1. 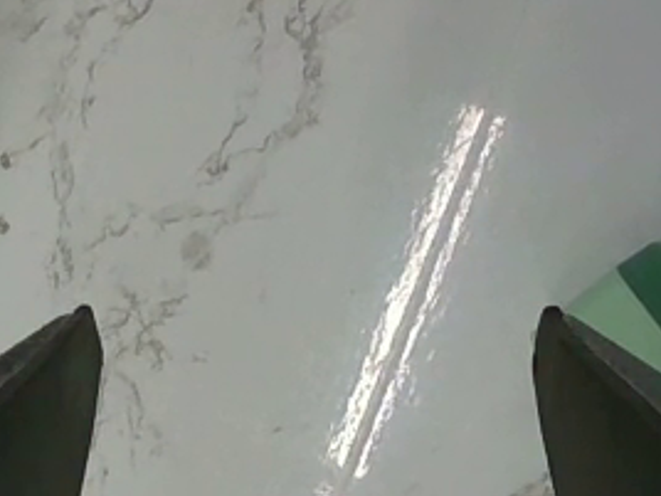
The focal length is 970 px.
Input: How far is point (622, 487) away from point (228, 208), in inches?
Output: Looks like 9.4 inches.
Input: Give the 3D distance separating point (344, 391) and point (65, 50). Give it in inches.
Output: I get 6.5 inches.
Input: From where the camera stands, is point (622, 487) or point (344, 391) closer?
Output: Pretty sure it's point (622, 487).
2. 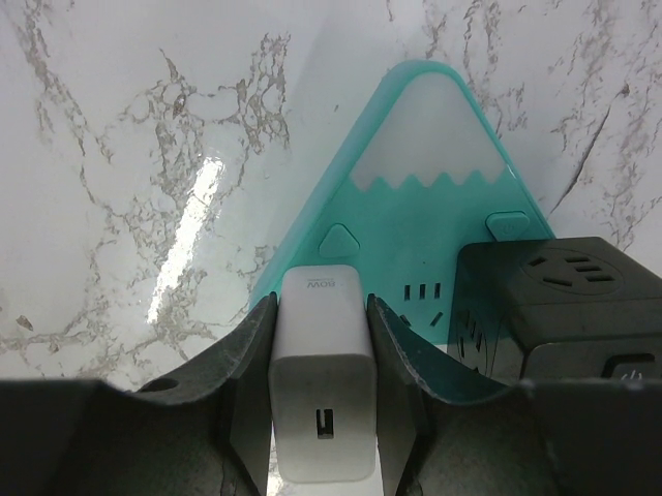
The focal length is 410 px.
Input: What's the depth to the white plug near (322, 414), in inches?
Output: It's roughly 4.6 inches from the lens.
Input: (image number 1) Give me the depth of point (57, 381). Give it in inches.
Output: I'd estimate 5.1 inches.
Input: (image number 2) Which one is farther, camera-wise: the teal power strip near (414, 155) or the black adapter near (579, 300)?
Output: The teal power strip is the farther one.
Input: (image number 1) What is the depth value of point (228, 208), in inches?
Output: Somewhere near 13.1 inches.
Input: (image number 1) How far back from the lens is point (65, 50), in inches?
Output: 14.2 inches, roughly.
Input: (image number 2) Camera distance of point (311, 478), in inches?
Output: About 5.0 inches.
